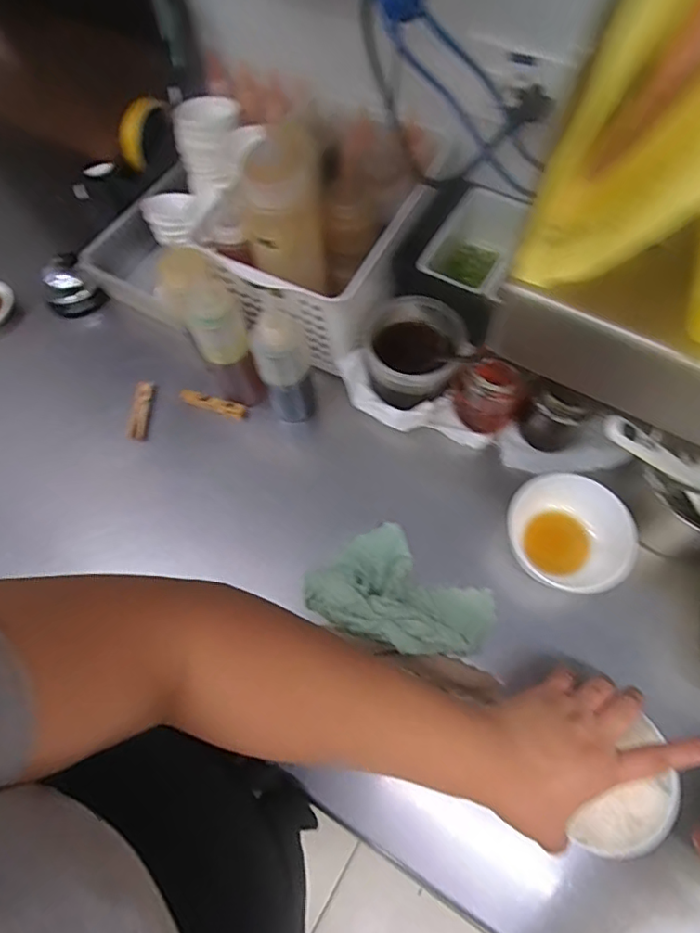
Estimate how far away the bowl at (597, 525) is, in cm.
49.3
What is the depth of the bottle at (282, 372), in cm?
53.9
